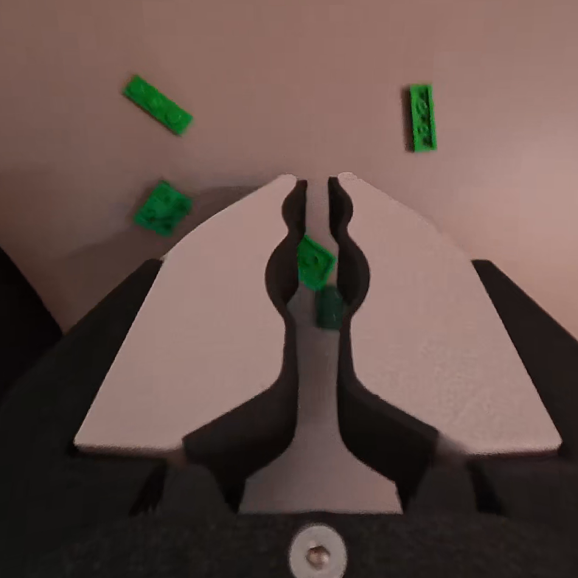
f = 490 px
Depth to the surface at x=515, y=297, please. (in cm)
Approximately 8.6 centimetres.
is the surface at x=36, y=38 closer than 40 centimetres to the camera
Yes
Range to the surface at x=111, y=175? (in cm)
It's 17.4 centimetres away.
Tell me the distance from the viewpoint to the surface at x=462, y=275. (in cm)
That's 9.1 centimetres.
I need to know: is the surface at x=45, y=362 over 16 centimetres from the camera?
No
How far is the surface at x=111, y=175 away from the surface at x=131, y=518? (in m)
I get 0.138 metres.
